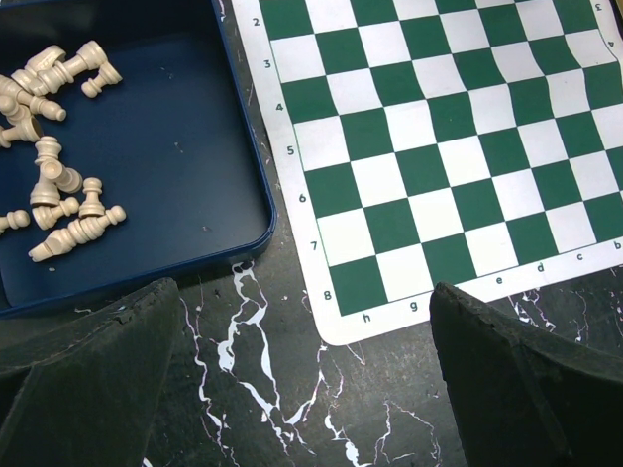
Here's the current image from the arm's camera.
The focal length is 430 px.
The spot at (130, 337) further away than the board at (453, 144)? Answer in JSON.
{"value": false}
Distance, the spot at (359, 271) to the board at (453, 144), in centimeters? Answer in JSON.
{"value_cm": 13.0}
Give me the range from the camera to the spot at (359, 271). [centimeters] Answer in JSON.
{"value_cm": 31.8}
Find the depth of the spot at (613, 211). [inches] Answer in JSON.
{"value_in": 14.0}
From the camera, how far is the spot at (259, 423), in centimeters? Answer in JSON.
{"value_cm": 29.1}
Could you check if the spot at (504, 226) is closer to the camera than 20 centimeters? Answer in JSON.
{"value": false}
